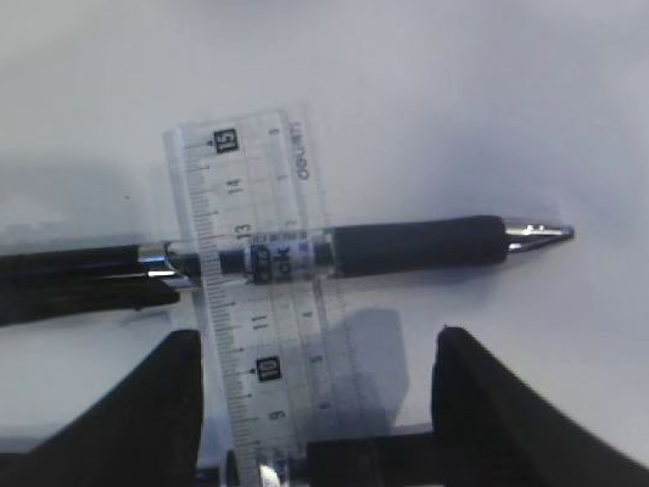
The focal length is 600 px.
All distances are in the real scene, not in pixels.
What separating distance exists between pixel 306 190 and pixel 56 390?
7.4cm

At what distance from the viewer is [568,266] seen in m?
0.141

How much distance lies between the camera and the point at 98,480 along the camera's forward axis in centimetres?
7.1

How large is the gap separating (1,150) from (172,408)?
79mm

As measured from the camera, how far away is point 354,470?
13.4cm

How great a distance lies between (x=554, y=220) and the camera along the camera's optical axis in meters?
0.140

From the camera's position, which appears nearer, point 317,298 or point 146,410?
point 146,410

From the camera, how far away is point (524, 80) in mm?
138

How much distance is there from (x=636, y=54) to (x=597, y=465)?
0.102 meters

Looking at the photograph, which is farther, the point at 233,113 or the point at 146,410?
the point at 233,113

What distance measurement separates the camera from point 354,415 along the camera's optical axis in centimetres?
13.8

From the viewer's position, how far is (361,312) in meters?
0.140

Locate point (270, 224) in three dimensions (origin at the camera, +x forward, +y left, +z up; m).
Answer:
(0.131, 0.012, 0.004)

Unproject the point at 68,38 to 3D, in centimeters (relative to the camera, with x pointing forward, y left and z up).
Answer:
(13.5, 5.9, 4.7)

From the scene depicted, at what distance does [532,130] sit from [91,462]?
113mm

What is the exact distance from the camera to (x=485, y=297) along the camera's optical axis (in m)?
0.141

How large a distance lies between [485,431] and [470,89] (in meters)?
0.079

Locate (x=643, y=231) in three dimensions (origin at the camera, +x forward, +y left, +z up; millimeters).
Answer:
(141, -73, 3)

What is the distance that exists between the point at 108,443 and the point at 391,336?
0.076 metres

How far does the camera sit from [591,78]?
0.139m
